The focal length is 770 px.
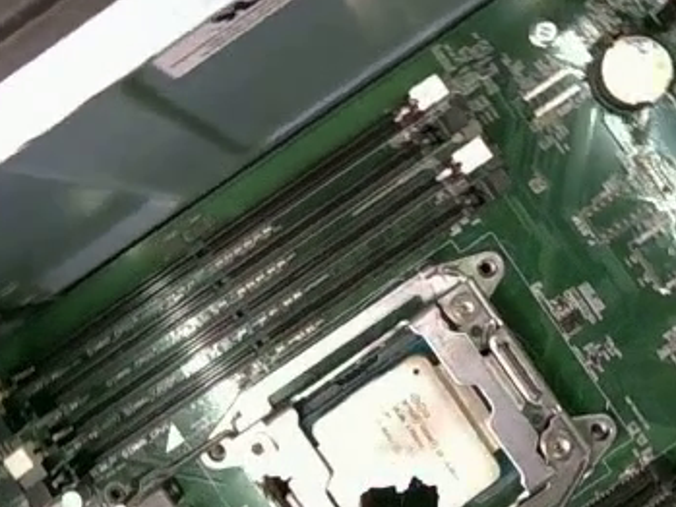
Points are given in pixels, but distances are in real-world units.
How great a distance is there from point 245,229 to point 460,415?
0.08 m

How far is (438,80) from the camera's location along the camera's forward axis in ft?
0.66

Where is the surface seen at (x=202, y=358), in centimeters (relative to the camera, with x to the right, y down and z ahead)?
(-3.9, 3.0, 22.4)

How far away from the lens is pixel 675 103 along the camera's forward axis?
0.22 m

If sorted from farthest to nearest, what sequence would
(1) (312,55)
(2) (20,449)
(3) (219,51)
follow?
1. (2) (20,449)
2. (1) (312,55)
3. (3) (219,51)

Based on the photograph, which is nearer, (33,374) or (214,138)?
(214,138)

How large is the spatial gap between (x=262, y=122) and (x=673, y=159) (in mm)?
118

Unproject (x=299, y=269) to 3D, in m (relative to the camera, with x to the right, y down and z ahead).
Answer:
(-0.011, 0.004, 0.221)

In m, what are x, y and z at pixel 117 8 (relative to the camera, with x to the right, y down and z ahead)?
(-0.022, -0.024, 0.074)

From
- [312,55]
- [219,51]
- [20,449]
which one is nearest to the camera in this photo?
[219,51]

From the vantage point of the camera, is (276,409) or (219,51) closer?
(219,51)

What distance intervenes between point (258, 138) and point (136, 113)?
7.9cm

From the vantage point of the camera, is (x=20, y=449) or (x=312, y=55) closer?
(x=312, y=55)

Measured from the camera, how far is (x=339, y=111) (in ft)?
0.72

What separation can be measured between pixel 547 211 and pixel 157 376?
0.12 metres

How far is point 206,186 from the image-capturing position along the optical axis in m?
0.22

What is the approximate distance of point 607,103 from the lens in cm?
21.8

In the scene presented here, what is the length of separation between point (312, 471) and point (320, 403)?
18 mm

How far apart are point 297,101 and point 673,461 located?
0.475 ft

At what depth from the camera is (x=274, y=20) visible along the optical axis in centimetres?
12.5

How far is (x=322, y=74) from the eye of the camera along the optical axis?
18.6cm

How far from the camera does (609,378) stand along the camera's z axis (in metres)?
0.22

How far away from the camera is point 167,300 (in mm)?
224
